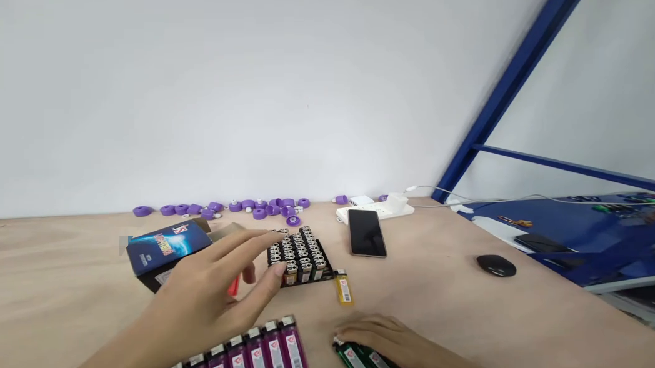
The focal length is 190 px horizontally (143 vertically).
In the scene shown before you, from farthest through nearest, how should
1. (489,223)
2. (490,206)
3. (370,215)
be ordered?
1. (490,206)
2. (489,223)
3. (370,215)

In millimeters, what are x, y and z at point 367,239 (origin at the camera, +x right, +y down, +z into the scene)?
(92, 172, 457)

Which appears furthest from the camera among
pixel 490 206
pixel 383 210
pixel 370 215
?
pixel 490 206

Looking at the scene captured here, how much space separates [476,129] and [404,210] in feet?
1.18

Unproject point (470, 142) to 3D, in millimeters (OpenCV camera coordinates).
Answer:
(409, -158, 630)

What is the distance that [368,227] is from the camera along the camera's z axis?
49.0cm

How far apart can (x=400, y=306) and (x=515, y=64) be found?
0.71m

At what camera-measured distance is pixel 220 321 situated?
0.12 metres

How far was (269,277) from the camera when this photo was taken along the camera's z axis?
0.15 metres

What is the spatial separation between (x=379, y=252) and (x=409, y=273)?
71mm

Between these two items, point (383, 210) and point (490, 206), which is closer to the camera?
point (383, 210)

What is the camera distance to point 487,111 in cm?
57.9

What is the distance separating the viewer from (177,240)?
1.066 ft

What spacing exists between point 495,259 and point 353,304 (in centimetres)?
34.1

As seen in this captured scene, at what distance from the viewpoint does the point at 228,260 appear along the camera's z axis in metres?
0.13

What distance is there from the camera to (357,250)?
0.43 meters

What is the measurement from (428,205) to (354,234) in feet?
1.20

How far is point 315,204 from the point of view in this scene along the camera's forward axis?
0.63m

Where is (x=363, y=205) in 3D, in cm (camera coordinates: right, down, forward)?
(10.6, 8.8, 60.8)

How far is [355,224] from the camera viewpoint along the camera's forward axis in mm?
493

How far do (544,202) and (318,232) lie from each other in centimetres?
97.7

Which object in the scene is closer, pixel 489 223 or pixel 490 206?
pixel 489 223
